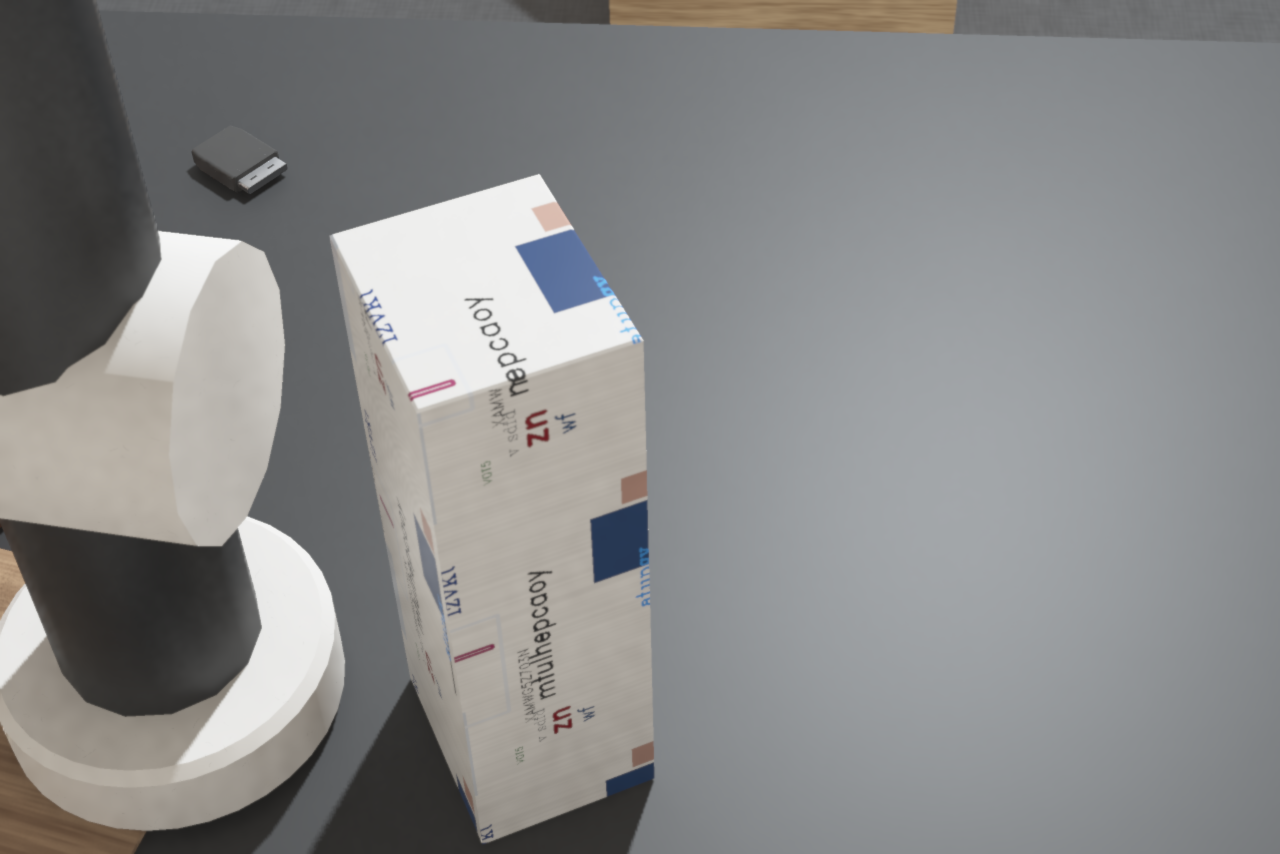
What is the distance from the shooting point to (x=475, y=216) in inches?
21.66

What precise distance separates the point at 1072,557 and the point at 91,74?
41.7 centimetres

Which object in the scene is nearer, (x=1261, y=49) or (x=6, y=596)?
(x=6, y=596)

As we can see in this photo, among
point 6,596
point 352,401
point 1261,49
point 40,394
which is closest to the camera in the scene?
point 40,394

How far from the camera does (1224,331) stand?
819mm

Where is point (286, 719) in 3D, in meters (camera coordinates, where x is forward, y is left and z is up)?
(0.653, 0.120, -0.099)

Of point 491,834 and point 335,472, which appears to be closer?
point 491,834

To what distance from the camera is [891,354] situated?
32.02 inches

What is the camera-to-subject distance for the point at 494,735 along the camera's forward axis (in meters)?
0.615

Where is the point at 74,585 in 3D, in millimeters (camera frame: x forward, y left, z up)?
(599, 175, -49)

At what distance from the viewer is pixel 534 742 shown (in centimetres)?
62.7

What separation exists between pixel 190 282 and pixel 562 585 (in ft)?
0.458

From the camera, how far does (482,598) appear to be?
564 mm

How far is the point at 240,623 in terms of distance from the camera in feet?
2.140

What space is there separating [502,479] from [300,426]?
0.919ft

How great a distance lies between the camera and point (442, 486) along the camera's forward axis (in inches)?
20.59

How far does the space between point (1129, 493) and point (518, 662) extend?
28.7cm
